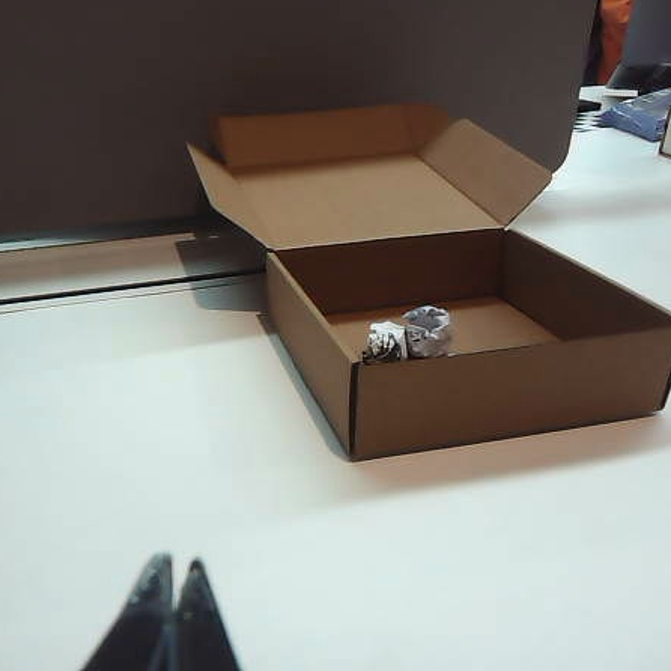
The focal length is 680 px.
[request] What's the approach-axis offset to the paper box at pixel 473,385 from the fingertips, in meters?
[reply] Looks like 0.247m.
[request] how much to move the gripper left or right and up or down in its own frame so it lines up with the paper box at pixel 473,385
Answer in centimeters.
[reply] The gripper should go 13.3cm right and 14.0cm down.
